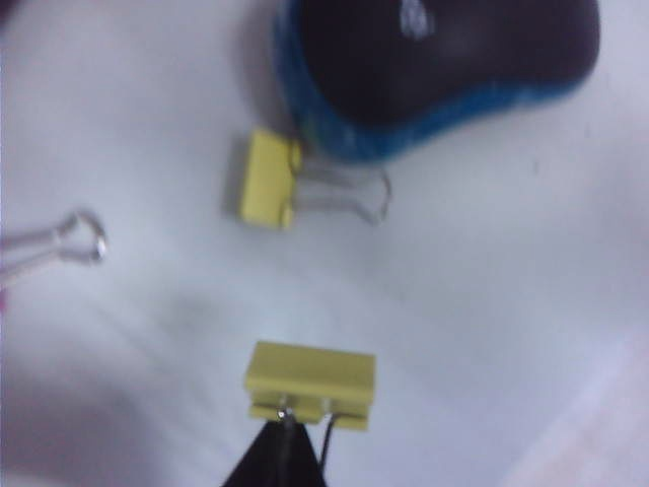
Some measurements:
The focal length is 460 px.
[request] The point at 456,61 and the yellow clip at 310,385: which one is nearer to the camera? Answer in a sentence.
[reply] That's the yellow clip at 310,385.
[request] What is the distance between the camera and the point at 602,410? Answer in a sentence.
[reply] Its depth is about 15.0 centimeters.
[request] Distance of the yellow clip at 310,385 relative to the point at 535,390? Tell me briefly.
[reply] ~9.5 centimeters
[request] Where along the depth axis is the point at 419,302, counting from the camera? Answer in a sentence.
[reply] It's about 14.3 centimeters away.
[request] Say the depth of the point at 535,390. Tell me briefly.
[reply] 14.8 centimeters or so.
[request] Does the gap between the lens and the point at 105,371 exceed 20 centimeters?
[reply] No.
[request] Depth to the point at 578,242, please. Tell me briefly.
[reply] Maybe 14.8 centimeters.
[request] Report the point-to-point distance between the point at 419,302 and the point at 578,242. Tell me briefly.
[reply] Estimated: 5.5 centimeters.
